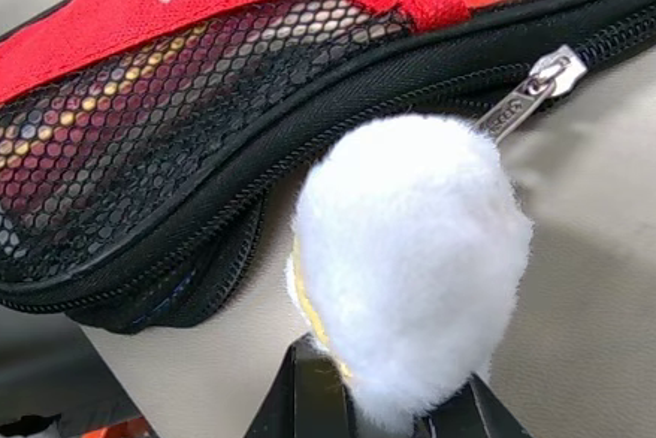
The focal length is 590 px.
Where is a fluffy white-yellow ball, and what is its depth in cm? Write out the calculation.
Position in the image: (410, 250)
Edge pixels: (338, 142), (486, 365)
Size in pixels = sqrt((486 - 338)^2 + (365 - 142)^2) = 268 px
Physical size: about 3.2 cm
Distance from the camera = focal length * physical size / size in pixels = 590 * 3.2 / 268 = 7.0 cm
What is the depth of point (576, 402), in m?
0.109
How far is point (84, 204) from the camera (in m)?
0.147
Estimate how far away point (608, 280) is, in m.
0.117
